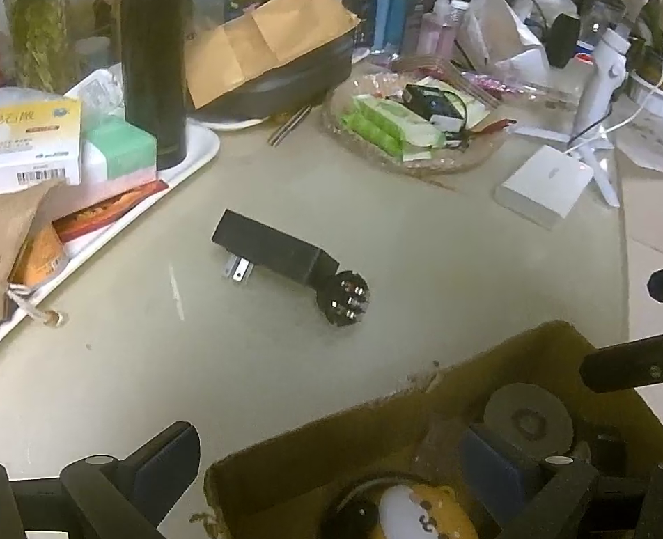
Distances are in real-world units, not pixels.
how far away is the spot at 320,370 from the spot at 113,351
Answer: 0.151 m
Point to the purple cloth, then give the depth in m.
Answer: Can't see any purple cloth
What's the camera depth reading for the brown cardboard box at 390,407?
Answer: 0.260 m
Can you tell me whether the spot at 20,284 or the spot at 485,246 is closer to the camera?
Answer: The spot at 20,284
